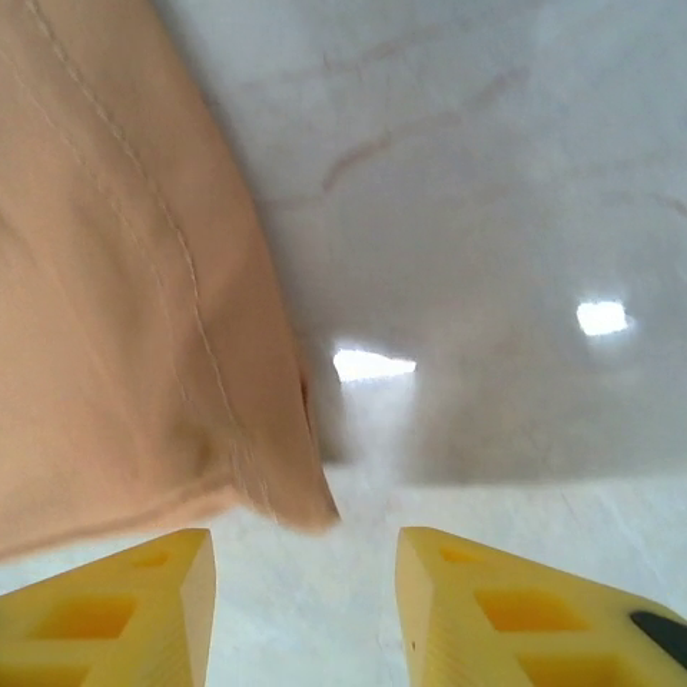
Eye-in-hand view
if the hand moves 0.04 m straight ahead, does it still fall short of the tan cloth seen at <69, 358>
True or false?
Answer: False
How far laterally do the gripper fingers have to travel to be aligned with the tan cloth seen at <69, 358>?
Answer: 0.042 m left
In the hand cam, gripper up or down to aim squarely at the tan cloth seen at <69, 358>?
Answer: Up
